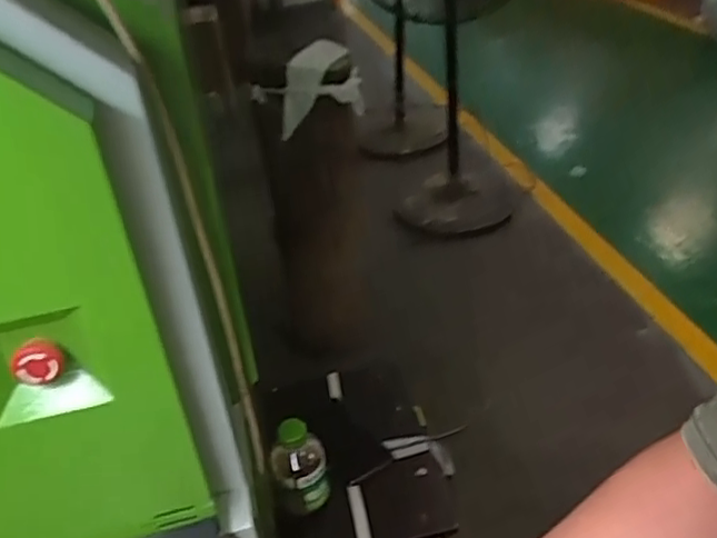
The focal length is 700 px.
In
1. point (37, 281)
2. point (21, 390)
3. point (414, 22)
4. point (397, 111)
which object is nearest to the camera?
point (37, 281)

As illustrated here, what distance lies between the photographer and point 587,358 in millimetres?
2168

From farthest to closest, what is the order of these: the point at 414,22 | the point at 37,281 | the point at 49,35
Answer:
1. the point at 414,22
2. the point at 37,281
3. the point at 49,35

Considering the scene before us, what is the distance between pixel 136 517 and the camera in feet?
2.167

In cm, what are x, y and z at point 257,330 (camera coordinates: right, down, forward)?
(-26.0, 15.8, 180.5)

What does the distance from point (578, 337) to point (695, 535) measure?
1825mm

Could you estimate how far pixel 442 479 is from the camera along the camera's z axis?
994 millimetres

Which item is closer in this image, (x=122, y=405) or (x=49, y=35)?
(x=49, y=35)

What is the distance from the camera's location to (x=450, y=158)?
2.474 m

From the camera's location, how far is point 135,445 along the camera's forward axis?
24.29 inches

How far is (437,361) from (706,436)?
1582 millimetres

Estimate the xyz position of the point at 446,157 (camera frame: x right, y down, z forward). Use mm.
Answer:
(310, -394, 2483)

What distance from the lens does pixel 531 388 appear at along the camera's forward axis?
2.120 meters

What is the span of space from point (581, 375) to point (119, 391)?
181.9 cm

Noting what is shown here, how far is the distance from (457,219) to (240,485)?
6.090ft

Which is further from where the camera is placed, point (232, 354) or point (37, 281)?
point (232, 354)

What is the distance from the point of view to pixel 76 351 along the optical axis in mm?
557

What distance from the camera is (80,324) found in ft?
1.774

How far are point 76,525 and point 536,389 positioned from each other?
1.681 meters

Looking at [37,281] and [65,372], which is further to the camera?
[65,372]

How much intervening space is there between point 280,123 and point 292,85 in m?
0.105

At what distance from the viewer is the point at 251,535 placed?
716 millimetres

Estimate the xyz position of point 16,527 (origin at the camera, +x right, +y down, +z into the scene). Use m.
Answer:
(-0.307, 0.232, 0.630)
